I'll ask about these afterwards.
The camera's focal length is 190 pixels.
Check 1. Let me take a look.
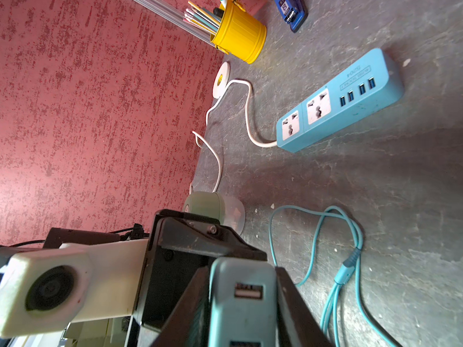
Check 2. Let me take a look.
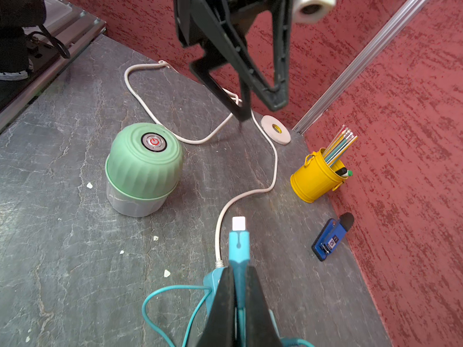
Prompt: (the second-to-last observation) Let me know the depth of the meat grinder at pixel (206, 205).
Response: roughly 36.3 centimetres

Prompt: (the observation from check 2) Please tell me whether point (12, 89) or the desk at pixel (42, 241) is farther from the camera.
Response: point (12, 89)

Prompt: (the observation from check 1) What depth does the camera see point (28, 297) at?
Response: roughly 10.0 centimetres

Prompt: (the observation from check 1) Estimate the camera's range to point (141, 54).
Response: roughly 71.3 centimetres

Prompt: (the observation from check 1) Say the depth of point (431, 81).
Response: roughly 16.9 centimetres

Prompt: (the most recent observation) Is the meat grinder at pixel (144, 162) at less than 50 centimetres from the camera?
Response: yep

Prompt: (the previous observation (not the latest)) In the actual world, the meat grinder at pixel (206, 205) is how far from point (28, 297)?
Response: roughly 26.9 centimetres

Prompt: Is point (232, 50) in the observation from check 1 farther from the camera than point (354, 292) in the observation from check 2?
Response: yep

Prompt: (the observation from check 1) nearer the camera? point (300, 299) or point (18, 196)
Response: point (300, 299)

